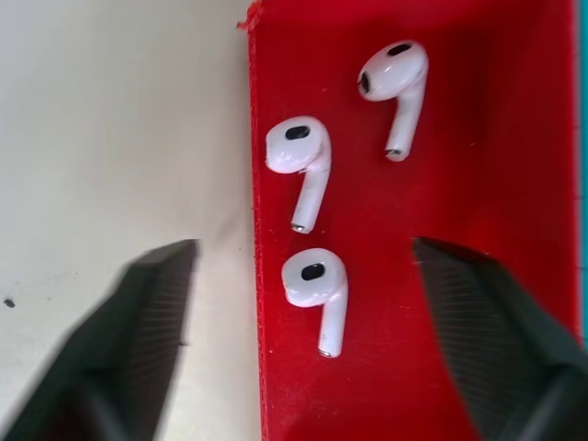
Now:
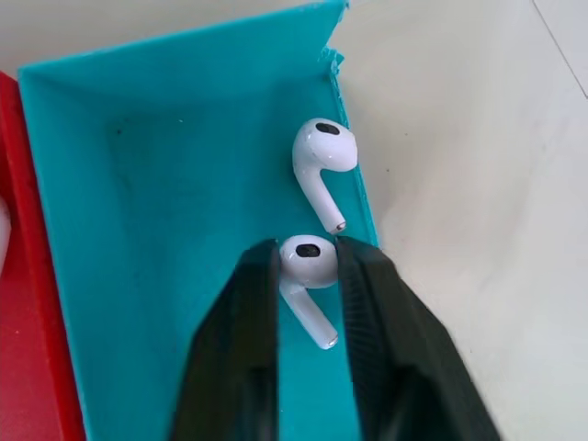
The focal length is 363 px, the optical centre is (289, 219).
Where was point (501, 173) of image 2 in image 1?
out of view
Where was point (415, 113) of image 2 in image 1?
out of view
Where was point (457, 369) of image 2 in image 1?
on the gripper
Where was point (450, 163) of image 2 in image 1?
out of view
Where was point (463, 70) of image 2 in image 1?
out of view
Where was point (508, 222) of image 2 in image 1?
out of view
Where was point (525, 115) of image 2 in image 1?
out of view
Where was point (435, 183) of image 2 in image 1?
out of view
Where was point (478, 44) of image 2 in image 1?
out of view
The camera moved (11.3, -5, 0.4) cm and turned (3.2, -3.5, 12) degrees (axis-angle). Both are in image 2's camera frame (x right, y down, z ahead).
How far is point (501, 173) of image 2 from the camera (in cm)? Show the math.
In image 1: out of view, so can't triangulate
Depth ≈ 13.1 cm
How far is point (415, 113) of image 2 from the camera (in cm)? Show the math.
In image 1: out of view, so can't triangulate
Depth ≈ 13.0 cm
